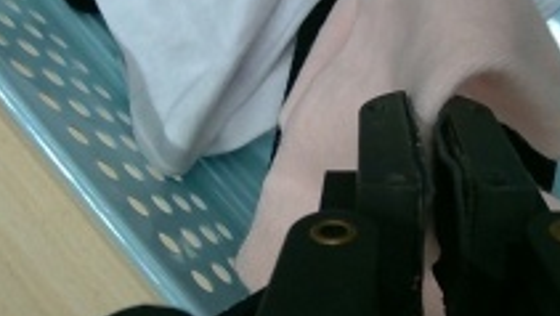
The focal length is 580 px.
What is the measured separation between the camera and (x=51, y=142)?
0.18m

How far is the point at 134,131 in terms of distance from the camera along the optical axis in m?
0.23

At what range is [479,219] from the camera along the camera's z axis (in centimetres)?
7.4

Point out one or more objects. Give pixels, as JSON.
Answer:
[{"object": "pink sock", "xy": [433, 27]}]

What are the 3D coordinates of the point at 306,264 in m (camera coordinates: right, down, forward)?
(0.003, 0.012, 0.067)

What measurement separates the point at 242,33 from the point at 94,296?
0.13 meters

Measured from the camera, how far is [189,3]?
0.23m

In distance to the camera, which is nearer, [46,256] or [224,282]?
[224,282]

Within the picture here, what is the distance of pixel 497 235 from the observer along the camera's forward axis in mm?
74

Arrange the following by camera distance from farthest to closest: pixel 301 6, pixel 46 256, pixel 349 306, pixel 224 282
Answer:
pixel 46 256 → pixel 301 6 → pixel 224 282 → pixel 349 306

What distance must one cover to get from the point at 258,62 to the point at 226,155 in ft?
0.15

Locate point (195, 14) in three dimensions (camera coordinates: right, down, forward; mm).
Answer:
(-32, -55, 226)

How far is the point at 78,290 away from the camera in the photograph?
0.854ft

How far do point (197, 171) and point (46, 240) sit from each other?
0.235 feet

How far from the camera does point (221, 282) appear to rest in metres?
0.19

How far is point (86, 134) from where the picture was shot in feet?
0.64

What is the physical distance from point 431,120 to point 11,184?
0.22 meters
